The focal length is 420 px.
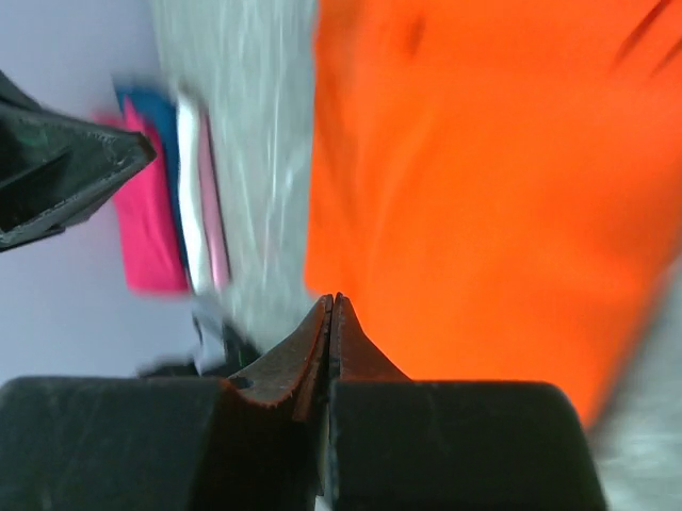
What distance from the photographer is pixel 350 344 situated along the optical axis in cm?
9.7

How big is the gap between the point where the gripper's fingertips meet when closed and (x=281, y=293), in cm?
31.1

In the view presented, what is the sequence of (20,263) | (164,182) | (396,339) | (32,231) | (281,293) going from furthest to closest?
1. (20,263)
2. (164,182)
3. (281,293)
4. (396,339)
5. (32,231)

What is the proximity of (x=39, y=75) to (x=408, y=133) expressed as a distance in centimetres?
62.1

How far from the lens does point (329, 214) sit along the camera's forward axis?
0.31 m

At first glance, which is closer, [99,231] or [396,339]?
[396,339]

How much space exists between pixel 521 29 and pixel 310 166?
185 millimetres

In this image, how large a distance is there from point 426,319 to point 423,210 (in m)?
0.07

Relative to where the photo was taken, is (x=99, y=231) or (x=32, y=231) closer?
(x=32, y=231)

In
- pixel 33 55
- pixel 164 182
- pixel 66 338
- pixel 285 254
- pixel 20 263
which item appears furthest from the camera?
pixel 66 338

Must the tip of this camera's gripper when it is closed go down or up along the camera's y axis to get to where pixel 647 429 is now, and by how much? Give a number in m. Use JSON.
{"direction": "down", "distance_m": 0.053}

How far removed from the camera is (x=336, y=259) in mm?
318

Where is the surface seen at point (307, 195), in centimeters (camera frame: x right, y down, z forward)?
(-3.5, -4.8, 35.0)

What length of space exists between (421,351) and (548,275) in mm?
103

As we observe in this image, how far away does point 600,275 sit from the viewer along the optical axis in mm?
159

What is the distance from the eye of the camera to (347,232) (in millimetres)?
297

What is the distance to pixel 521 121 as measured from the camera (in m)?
0.17

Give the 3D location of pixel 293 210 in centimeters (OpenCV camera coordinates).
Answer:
(-5.0, -3.9, 37.8)

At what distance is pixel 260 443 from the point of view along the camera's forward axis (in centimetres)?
4.8

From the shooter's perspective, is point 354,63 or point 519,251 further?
point 354,63

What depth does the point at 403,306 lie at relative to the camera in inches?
10.33

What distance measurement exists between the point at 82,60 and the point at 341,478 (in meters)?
0.76

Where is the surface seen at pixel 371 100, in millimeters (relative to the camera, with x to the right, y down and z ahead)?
(12, -87, 237)

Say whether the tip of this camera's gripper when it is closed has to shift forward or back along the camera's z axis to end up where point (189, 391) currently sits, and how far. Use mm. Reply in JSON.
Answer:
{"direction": "back", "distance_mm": 116}

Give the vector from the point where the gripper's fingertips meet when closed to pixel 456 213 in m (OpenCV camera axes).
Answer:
(0.059, -0.038, 0.059)

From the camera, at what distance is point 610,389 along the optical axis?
0.575ft
